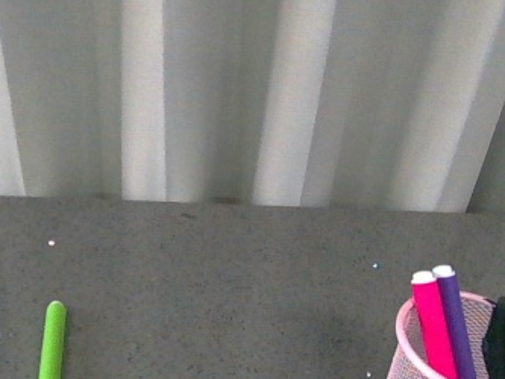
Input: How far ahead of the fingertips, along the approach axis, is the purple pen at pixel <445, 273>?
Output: 22 cm or so.
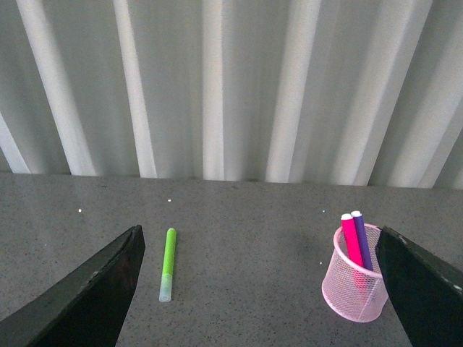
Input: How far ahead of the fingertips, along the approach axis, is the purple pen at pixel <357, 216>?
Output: 22 cm or so.
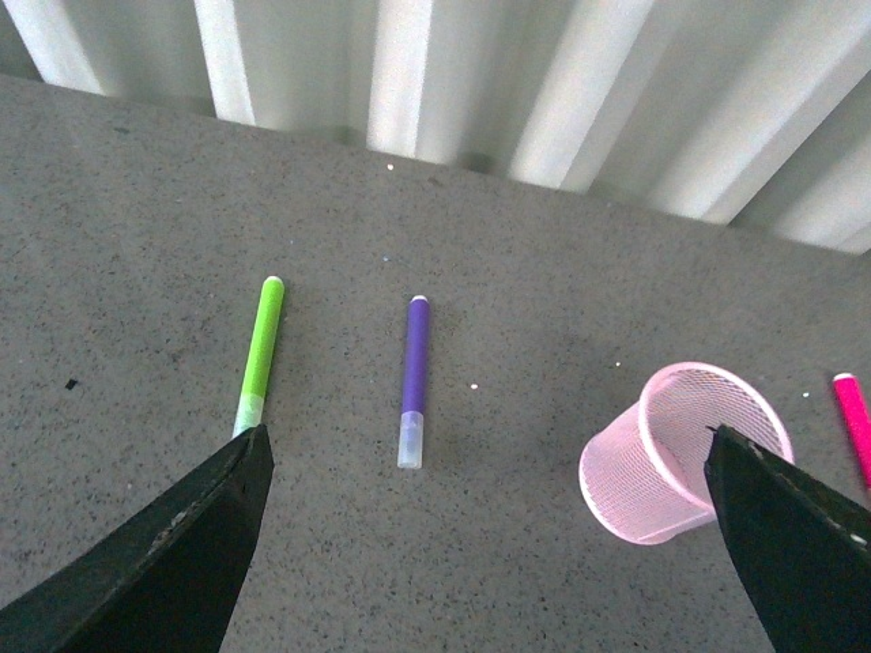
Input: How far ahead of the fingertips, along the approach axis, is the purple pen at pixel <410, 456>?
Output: 18 cm or so.
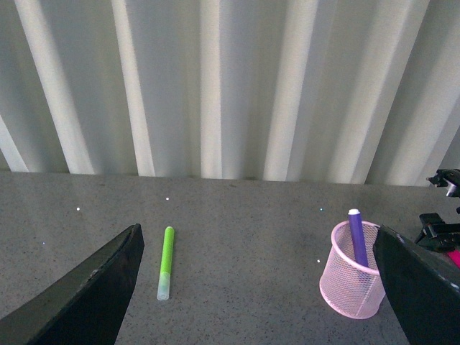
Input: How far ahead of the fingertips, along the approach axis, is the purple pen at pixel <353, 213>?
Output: 22 cm or so.
